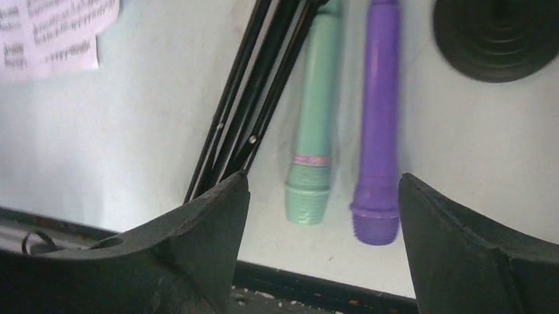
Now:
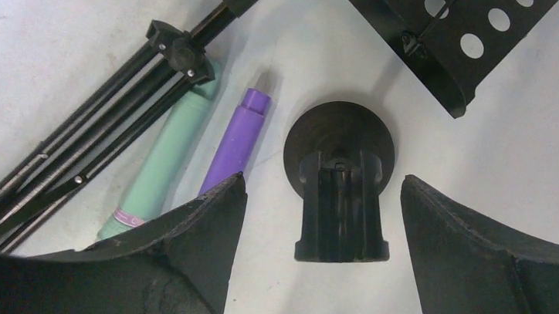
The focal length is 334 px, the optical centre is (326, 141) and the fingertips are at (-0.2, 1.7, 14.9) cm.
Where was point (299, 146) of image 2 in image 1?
[450, 24]
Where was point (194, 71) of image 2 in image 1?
out of view
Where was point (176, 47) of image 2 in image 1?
out of view
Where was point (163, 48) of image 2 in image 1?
out of view
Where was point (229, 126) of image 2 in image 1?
[368, 30]
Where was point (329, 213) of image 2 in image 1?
out of view
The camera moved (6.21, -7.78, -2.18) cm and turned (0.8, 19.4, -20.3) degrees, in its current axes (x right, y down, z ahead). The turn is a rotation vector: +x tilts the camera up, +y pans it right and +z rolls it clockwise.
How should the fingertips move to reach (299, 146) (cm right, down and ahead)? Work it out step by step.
Match in image 1: (450, 24)
Lens distortion: small
With the camera's turn undone = (450, 24) rotated by (-0.8, -19.4, 20.3) degrees = (362, 65)
Disparity in y = 65 - 146 = -81 px
Pixels from centre = 65 - 141 = -76 px
Depth = (focal length × move down - pixels from centre × move ahead) / disparity = (334 × (-7.78) - (-76) × (-2.18)) / (-81) = (-2598.52 - 165.68) / (-81) = -2764.2 / (-81) = 34.1 cm
Right of the camera = (x - centre x) × depth / focal length = (299 - 326) × 34.1 / 334 = -2.8 cm
Down from the camera = (y - centre y) × depth / focal length = (146 - 141) × 34.1 / 334 = 0.5 cm
From the fingertips = (right, down, depth) - fingertips = (-2.8, 0.5, 34.1) - (-0.2, 1.7, 14.9) = (-2.6, -1.2, 19.2) cm
Between the fingers? no
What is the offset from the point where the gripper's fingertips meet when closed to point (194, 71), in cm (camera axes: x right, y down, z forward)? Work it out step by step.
Match in image 1: out of view, so can't triangulate
Depth ≈ 29.7 cm
Right of the camera = (x - centre x) × depth / focal length = (194 - 326) × 29.7 / 334 = -11.7 cm
Down from the camera = (y - centre y) × depth / focal length = (71 - 141) × 29.7 / 334 = -6.2 cm
From the fingertips = (right, down, depth) - fingertips = (-11.7, -6.2, 29.7) - (-0.2, 1.7, 14.9) = (-11.5, -7.9, 14.8) cm
Between the fingers? no
